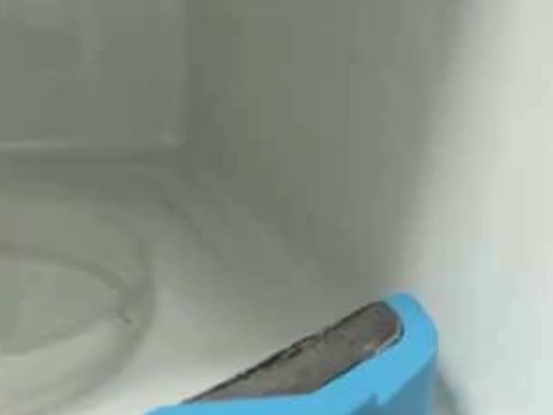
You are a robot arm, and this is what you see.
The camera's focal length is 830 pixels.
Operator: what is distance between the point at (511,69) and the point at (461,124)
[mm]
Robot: 21 mm.
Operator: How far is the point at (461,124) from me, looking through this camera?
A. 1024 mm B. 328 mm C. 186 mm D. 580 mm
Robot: C. 186 mm
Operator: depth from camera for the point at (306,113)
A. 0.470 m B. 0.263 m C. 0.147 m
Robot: B. 0.263 m
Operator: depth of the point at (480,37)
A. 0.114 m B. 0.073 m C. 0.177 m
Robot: C. 0.177 m
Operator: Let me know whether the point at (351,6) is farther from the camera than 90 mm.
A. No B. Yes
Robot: B. Yes
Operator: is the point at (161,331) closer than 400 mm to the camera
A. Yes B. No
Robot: A. Yes
